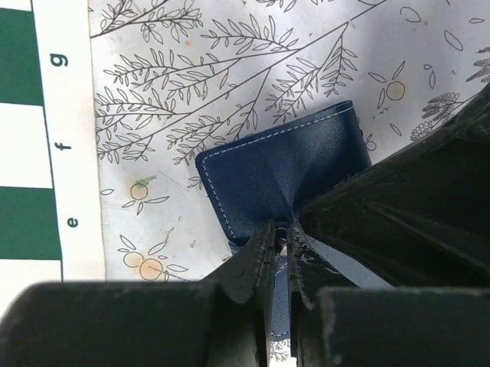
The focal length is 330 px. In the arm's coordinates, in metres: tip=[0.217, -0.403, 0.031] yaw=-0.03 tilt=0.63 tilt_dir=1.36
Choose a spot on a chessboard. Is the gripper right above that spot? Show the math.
Chessboard: pixel (29, 204)
Spot straight below the gripper: (275, 214)
Gap right in the image ≈ -0.115 m
Gap up in the image ≈ 0.009 m
Image right, in the arm's axes = (cos(yaw), sin(yaw)) = (cos(-0.03), sin(-0.03)) = (1.000, -0.030)
Image up, in the arm's axes = (-sin(yaw), cos(yaw)) = (0.030, 1.000)
Move = gap right × image right + gap up × image up = -0.115 × (1.000, -0.030) + 0.009 × (0.030, 1.000) = (-0.115, 0.012) m
Target = tip + move = (0.217, -0.403) + (-0.115, 0.012) = (0.102, -0.391) m
Distance to move = √((-0.115)² + 0.012²) = 0.116 m
Lined up (within 0.02 m)? 0.116 ≥ 0.02, so no
